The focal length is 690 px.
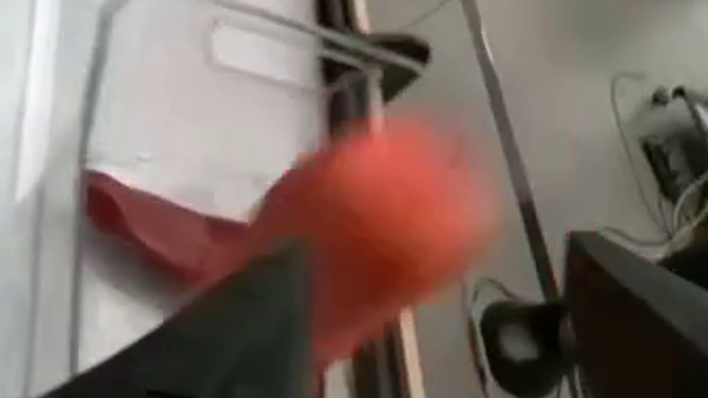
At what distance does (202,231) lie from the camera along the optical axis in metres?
0.308

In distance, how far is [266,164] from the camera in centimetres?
38.0

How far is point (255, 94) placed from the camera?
0.397m

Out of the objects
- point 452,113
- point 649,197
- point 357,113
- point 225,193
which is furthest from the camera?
point 649,197

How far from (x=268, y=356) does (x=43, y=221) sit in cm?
25.2

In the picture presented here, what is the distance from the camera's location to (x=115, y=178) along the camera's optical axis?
307 mm

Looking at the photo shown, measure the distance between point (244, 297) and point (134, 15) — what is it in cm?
32.4

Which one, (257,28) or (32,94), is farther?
(257,28)

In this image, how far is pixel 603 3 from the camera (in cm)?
294.4

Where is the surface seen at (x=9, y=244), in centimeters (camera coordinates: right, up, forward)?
(-14.0, -1.8, 28.6)

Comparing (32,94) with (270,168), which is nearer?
(32,94)

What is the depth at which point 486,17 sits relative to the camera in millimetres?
2283

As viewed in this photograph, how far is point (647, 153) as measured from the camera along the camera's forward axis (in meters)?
2.574

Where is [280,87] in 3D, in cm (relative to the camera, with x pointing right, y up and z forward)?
(-4.3, 6.7, 40.9)

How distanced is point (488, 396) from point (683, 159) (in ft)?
5.198

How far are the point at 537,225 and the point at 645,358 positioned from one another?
1.929 m

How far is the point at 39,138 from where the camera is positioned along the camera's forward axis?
0.311m

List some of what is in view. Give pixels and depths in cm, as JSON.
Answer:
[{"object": "red chili", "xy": [166, 229], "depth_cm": 30.1}]
